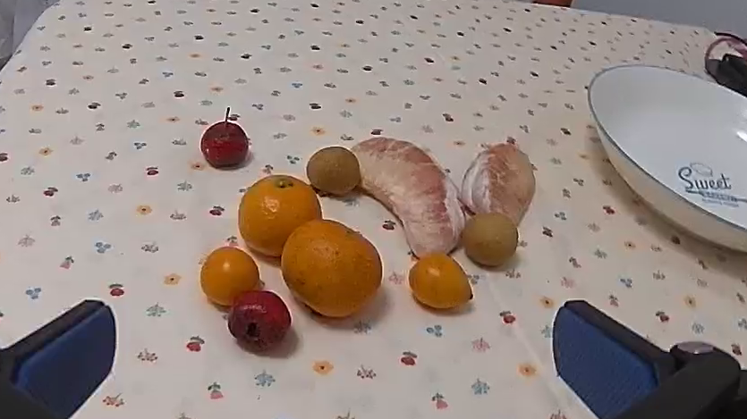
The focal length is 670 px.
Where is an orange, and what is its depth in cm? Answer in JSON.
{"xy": [332, 267], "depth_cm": 26.9}
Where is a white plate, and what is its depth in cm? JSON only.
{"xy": [704, 154], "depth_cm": 44.3}
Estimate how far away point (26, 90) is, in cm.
40.1
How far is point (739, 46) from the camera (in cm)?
69.6
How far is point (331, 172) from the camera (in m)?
0.35
